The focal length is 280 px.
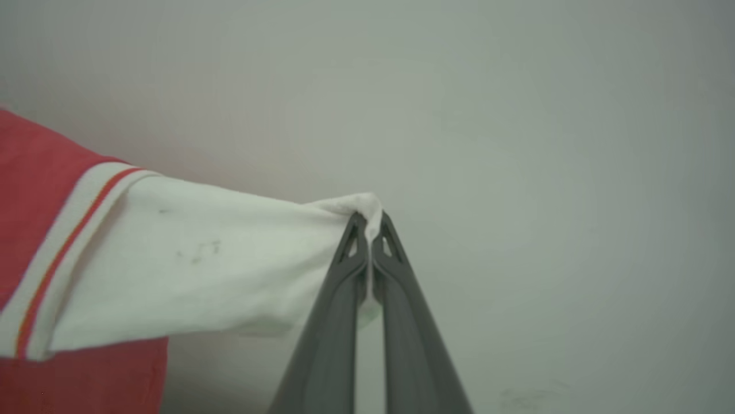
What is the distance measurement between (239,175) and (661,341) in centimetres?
60.9

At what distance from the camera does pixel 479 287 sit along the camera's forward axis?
1.130ft

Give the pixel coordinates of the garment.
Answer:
[189,265]

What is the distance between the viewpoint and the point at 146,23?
0.246 meters

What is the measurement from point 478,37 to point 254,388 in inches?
19.96

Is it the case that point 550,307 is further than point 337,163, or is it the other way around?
point 550,307

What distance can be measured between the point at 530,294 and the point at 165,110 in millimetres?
462

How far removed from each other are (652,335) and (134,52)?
2.344ft

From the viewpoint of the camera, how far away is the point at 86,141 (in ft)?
0.938

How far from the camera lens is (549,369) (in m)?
0.396

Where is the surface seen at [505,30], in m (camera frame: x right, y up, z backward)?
(0.121, 0.151, -0.239)

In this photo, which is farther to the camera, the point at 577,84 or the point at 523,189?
the point at 523,189

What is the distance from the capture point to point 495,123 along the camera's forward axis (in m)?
0.269

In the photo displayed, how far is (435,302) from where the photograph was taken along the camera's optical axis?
35.3 cm

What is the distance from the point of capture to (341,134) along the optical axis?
0.918 ft

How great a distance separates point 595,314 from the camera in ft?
1.173

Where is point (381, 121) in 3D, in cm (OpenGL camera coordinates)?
(1.5, 8.1, -27.4)
